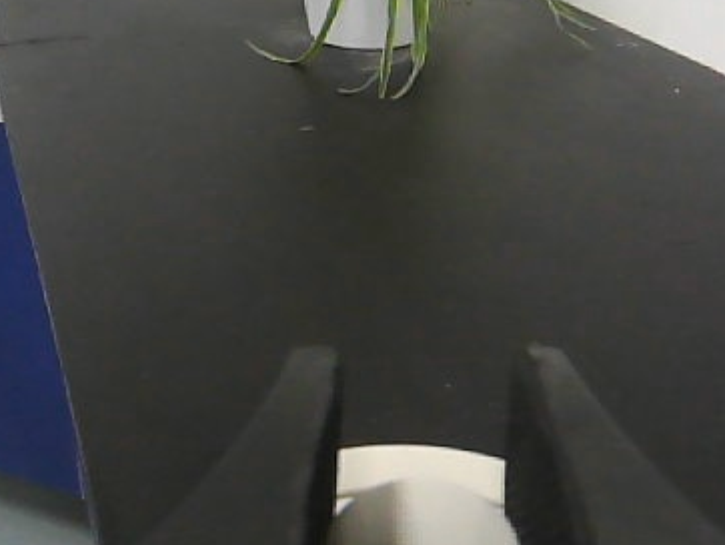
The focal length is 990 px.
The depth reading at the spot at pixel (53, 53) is 110.5 cm.
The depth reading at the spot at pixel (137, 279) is 68.9 cm.
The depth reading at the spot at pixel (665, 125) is 93.1 cm.
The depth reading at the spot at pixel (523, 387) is 11.3 cm.
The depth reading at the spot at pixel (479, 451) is 53.4 cm.
